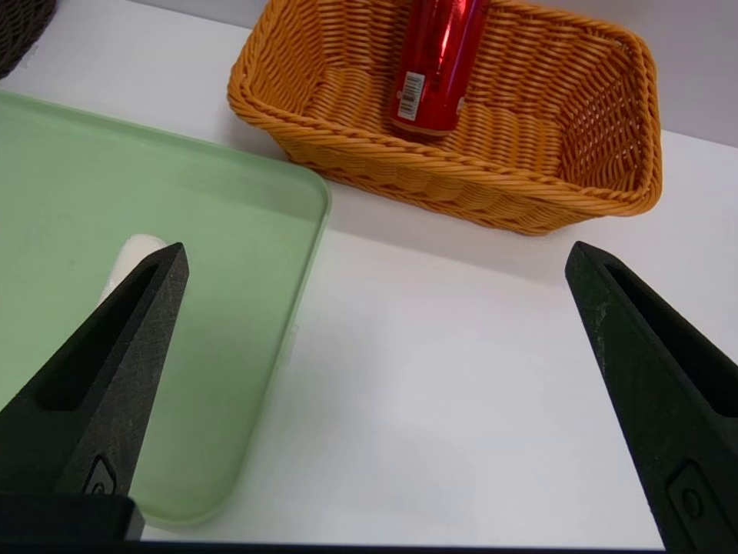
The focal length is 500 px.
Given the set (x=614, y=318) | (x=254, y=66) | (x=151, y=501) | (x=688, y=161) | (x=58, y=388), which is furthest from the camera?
(x=688, y=161)

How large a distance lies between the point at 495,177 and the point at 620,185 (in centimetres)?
9.9

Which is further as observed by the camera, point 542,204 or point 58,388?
point 542,204

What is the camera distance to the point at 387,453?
0.313 m

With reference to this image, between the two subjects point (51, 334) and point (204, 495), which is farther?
point (51, 334)

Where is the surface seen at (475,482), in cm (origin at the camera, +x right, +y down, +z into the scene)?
(6.5, 12.7, 31.3)

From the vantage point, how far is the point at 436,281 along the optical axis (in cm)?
38.1

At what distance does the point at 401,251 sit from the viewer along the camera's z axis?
15.31 inches

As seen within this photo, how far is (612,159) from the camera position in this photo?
38.1 centimetres

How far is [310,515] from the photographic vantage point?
28.9 centimetres

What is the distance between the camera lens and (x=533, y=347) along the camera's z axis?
0.365 meters

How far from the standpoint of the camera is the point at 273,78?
376 mm

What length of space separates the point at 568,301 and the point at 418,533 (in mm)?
203

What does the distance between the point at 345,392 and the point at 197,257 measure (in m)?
0.146

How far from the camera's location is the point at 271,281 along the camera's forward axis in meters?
0.359

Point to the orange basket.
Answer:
[451,185]

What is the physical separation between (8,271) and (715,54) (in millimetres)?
578

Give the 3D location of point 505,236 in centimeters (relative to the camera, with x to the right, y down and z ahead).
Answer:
(10.9, -3.2, 41.1)
